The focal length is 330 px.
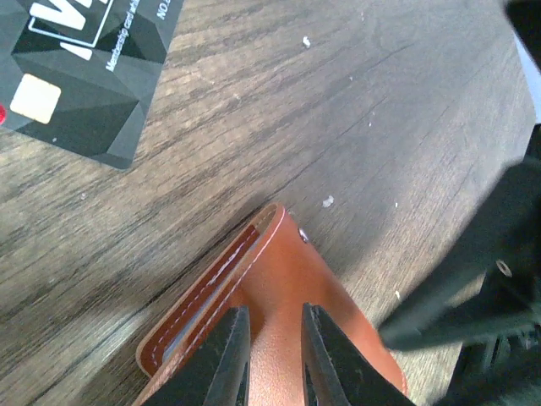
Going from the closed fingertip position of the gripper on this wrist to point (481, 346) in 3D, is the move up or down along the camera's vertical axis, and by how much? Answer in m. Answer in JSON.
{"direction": "down", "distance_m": 0.073}

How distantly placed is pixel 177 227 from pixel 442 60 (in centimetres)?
26.8

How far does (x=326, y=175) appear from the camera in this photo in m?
0.158

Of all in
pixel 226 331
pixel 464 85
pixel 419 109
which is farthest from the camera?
pixel 464 85

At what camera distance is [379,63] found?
20.3 cm

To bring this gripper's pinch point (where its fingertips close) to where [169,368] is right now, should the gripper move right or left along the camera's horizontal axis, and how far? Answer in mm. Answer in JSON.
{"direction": "left", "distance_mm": 27}

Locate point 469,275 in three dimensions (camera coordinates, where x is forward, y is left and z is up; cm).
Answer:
(10.7, -6.4, -2.3)

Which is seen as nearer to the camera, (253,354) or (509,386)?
(509,386)

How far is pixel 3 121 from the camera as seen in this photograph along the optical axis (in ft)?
0.263

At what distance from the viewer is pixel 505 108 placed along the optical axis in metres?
0.380

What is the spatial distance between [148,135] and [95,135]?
0.61 inches

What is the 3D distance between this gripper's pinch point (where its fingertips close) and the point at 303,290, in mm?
27

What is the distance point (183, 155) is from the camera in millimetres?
111

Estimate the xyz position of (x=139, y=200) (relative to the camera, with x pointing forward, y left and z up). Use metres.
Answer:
(0.100, 0.041, 0.002)

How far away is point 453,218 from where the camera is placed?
24.7cm

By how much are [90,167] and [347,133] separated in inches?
4.87

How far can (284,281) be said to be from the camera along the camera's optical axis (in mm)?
114

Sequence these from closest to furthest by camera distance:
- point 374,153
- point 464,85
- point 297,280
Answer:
point 297,280 < point 374,153 < point 464,85

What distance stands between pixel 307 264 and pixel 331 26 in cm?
12.9

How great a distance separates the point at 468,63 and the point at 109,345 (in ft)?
1.202

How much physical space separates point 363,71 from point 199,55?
0.108m

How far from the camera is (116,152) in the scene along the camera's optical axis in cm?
9.7

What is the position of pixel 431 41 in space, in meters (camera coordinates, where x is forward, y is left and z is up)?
(0.261, -0.126, 0.131)

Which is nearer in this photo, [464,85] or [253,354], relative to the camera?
[253,354]

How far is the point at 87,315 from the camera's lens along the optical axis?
0.287ft

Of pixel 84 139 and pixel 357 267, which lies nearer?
pixel 84 139

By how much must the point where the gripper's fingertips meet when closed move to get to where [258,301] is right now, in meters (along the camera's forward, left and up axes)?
(0.012, 0.006, 0.004)
